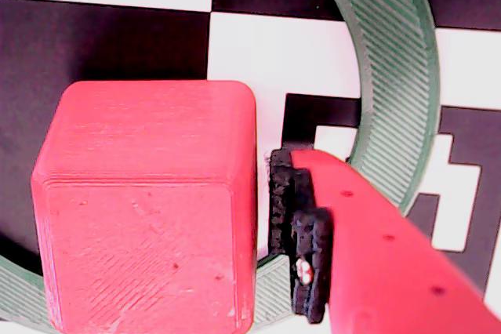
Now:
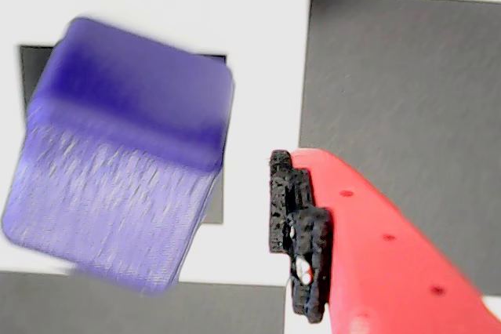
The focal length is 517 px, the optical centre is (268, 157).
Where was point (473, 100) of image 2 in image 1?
out of view
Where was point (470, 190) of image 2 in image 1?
out of view
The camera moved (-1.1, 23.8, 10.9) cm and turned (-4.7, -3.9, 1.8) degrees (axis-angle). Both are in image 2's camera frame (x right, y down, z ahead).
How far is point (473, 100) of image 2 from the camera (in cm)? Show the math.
Same point in image 1: out of view, so can't triangulate
Depth ~ 11.1 cm
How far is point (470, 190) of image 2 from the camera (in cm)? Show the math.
Same point in image 1: out of view, so can't triangulate
Depth ~ 12.0 cm
